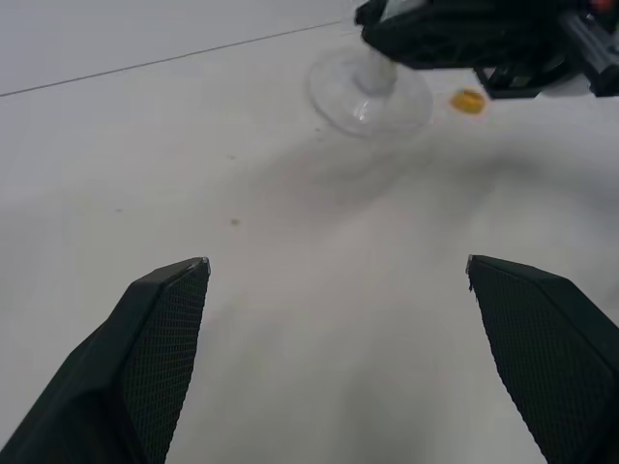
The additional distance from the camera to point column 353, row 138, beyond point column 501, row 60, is 12.8 centimeters.
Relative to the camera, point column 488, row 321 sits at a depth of 9.2 centimeters.
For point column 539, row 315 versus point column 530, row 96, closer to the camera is point column 539, row 315.
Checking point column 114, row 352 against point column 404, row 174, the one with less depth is point column 114, row 352.
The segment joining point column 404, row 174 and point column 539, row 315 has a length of 21.5 centimeters.
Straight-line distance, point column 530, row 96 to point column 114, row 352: 21.5 centimeters.
